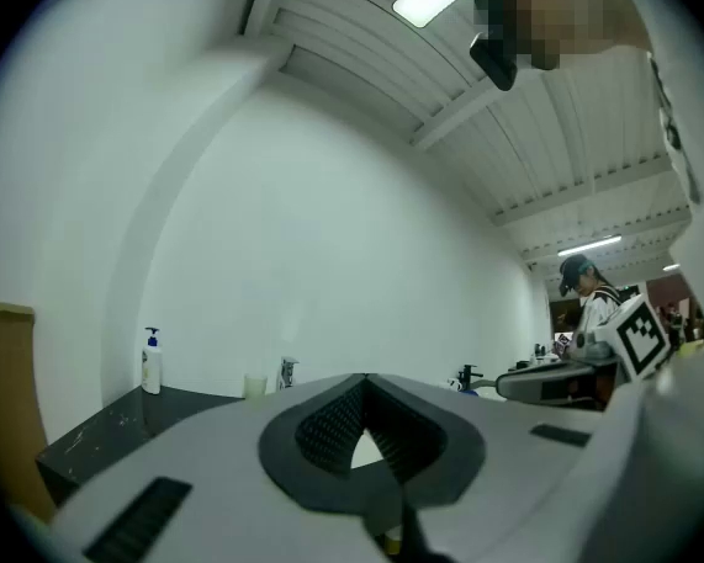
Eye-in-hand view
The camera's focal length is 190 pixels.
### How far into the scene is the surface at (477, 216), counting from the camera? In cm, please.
196.4 cm

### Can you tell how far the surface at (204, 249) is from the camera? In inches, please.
23.9 in

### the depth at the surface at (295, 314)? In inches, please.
29.1 in

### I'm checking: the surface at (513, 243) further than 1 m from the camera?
Yes

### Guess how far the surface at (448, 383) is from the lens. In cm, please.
106.4 cm

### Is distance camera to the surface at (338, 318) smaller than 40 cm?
No

